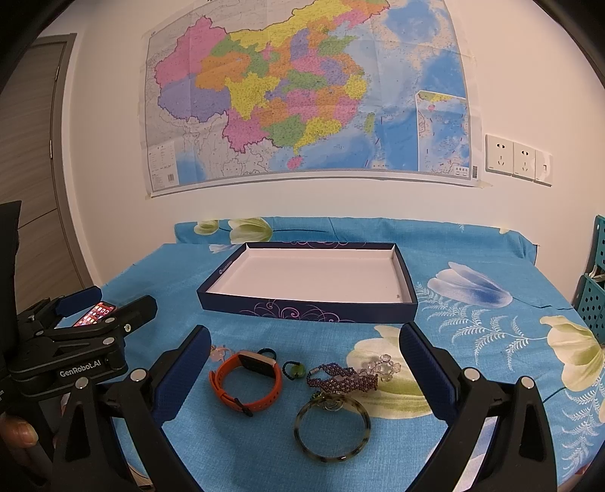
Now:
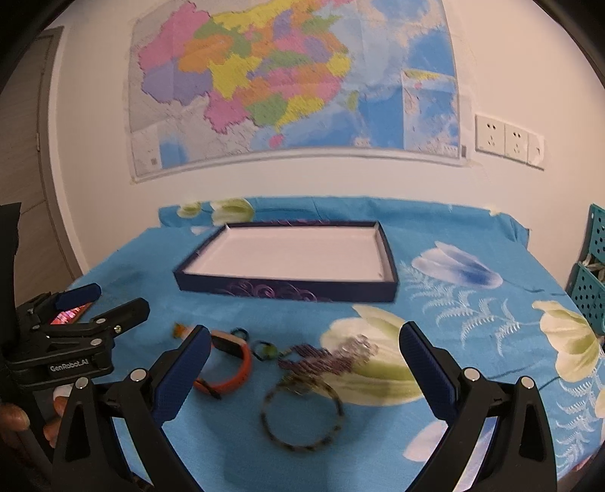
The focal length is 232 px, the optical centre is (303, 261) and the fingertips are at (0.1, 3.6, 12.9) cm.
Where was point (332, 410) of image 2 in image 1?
[361, 424]
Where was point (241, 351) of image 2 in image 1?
[272, 370]
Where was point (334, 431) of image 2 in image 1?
[363, 443]
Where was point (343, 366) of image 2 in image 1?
[369, 384]
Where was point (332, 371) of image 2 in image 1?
[358, 388]
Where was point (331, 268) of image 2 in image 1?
[352, 290]
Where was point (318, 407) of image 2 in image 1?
[347, 421]
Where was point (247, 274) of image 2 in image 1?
[271, 295]
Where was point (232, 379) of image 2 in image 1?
[265, 397]
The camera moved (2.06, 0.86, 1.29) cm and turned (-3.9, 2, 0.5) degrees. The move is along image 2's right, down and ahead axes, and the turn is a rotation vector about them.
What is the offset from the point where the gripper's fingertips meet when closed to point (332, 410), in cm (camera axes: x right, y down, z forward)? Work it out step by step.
Same point in image 1: (361, 424)
Lens distortion: too large to triangulate
Estimated depth ≈ 15.4 cm
Right of the camera ≈ 2.3 cm
Down from the camera ≈ 11.7 cm
From the fingertips = (right, down, depth) − fingertips = (2.3, 11.7, 15.4) − (0.1, 3.6, 12.9) = (2.2, 8.1, 2.5) cm
Between the fingers? no
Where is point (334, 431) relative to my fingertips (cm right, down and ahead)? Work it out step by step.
Same point in image 1: (363, 443)
Lens distortion: too large to triangulate
Estimated depth ≈ 13.7 cm
Right of the camera ≈ 2.3 cm
Down from the camera ≈ 12.5 cm
From the fingertips = (right, down, depth) − fingertips = (2.3, 12.5, 13.7) − (0.1, 3.6, 12.9) = (2.2, 8.9, 0.8) cm
Between the fingers? no
